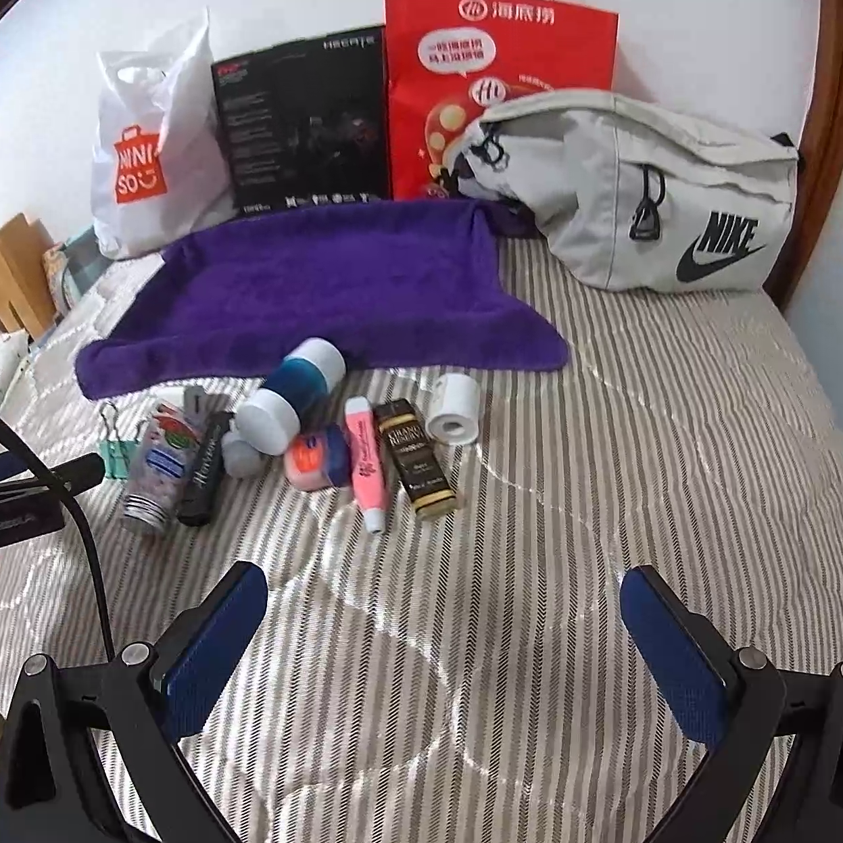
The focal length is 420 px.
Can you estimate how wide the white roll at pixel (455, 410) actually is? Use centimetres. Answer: 2.8 centimeters
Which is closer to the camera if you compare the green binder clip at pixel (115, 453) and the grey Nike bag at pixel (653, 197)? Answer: the green binder clip
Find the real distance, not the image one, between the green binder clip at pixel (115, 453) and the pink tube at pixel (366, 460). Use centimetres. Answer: 18.5 centimeters
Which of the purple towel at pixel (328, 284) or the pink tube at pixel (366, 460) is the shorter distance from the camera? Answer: the pink tube
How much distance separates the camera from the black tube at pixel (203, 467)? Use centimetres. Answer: 22.0 centimeters
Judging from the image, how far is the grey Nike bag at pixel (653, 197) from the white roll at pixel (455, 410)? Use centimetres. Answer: 24.2 centimeters
